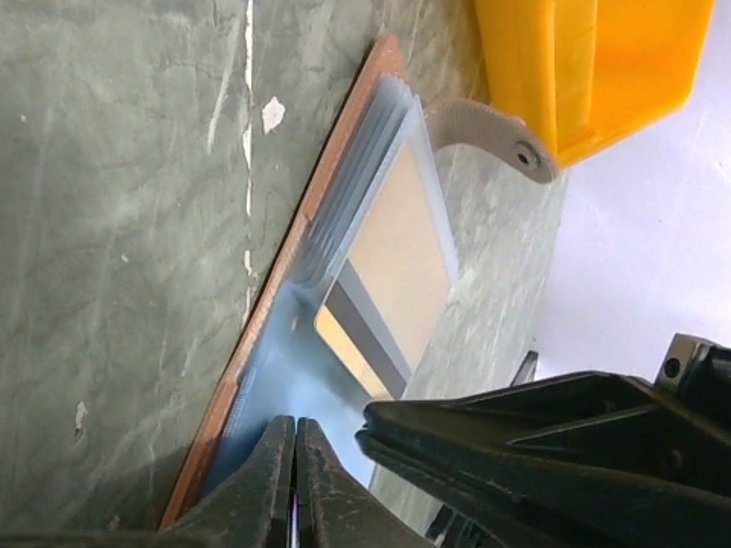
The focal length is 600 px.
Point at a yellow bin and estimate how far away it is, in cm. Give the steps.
Location: (622, 52)
Edge pixels: (488, 75), (695, 75)
Span in the image = 695 − 488 = 207 px
True span ≈ 8.8 cm
Depth = focal length × true span / span in the image = 600 × 8.8 / 207 = 25.5 cm
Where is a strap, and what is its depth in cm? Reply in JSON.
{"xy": [456, 121], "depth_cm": 21.6}
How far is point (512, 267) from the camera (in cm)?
43.6
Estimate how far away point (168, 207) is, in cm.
10.5
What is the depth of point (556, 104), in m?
0.231
